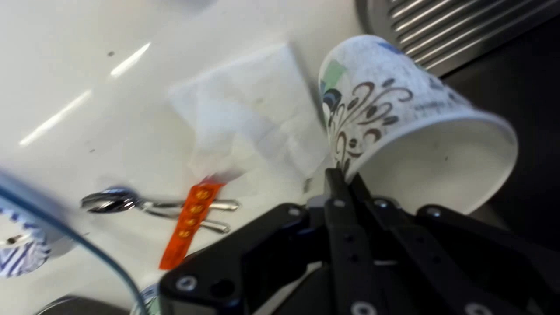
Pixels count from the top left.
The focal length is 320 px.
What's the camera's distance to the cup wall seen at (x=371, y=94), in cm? It's roughly 16.4 cm from the lens.
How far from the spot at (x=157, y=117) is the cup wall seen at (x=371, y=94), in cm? Somewhere around 21.9 cm.
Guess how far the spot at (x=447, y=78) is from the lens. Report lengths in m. The camera is 0.261 m from the spot at (x=447, y=78).
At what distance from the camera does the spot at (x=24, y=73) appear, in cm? 27.0 cm or so.
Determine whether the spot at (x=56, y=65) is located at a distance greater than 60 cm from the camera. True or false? False
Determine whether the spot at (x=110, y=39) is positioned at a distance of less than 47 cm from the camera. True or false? True
